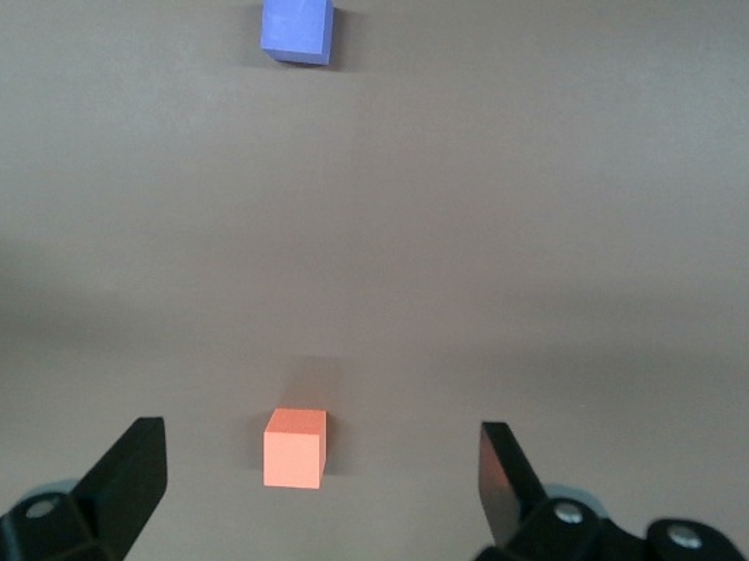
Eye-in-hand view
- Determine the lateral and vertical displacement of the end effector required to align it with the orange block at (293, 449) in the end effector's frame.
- left by 60 millimeters and down by 215 millimeters
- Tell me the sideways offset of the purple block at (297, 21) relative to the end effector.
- left by 48 millimeters
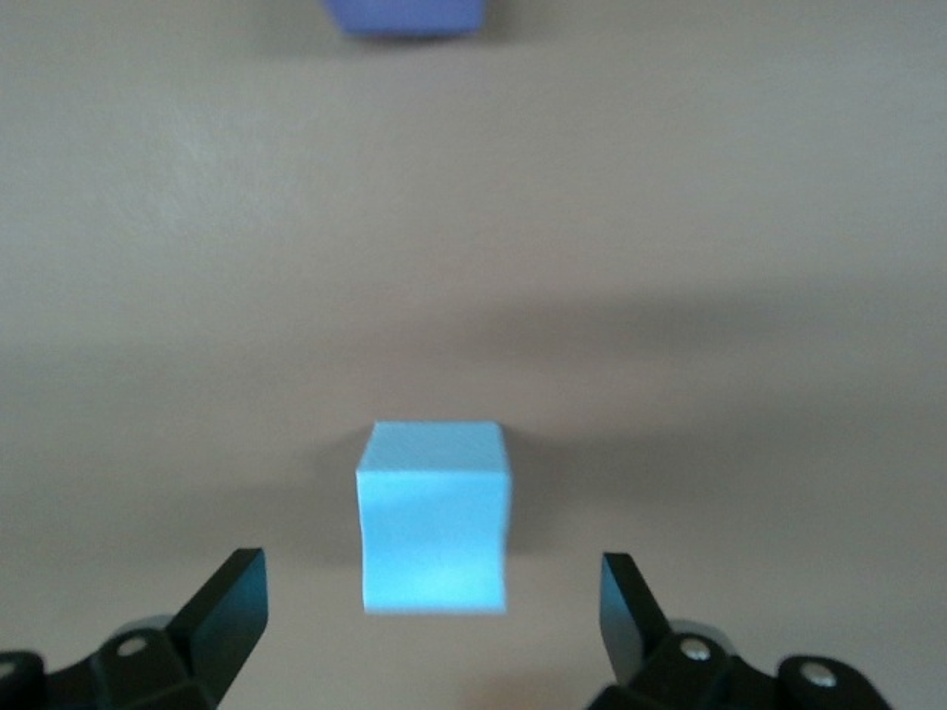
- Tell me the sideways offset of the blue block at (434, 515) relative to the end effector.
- left by 5 millimeters
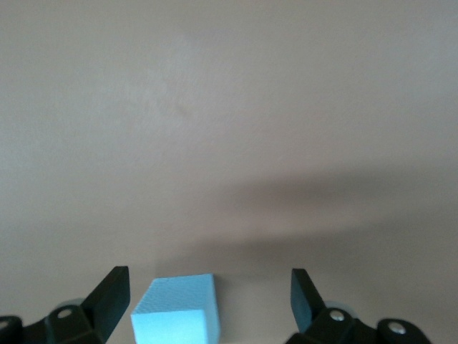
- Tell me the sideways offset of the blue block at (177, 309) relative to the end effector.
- left by 28 millimeters
